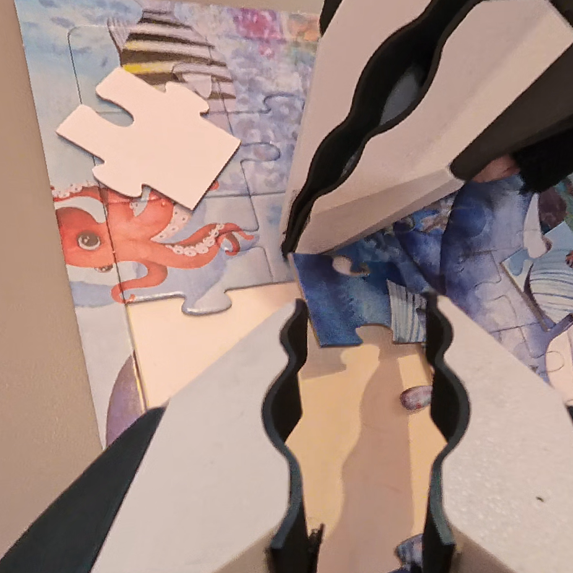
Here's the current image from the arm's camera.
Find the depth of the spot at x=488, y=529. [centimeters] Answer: 6.2 centimeters.
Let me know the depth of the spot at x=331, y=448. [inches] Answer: 6.2 inches.
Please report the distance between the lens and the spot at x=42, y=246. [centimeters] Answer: 16.7 centimeters.
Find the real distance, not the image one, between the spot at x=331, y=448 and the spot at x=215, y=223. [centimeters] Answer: 8.6 centimeters.
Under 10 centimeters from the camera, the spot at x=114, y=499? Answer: Yes.
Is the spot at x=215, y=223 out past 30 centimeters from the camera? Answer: No.
